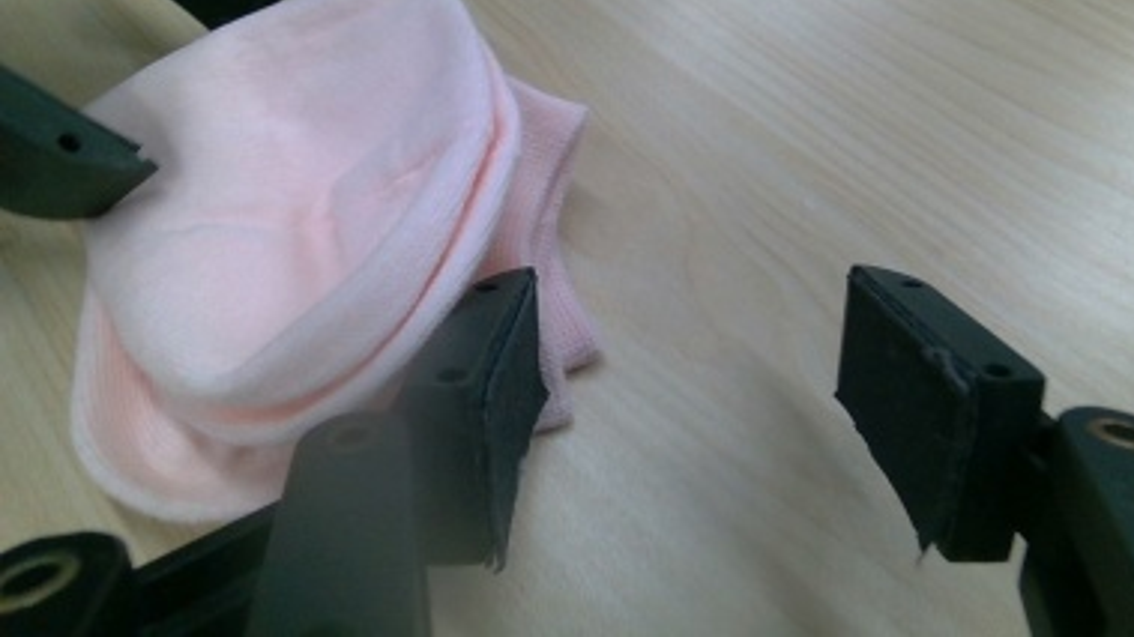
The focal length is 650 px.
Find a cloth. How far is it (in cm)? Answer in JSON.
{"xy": [357, 183], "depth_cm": 9.9}
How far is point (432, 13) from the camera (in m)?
0.108
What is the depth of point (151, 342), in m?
0.083
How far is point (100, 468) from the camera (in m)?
0.098
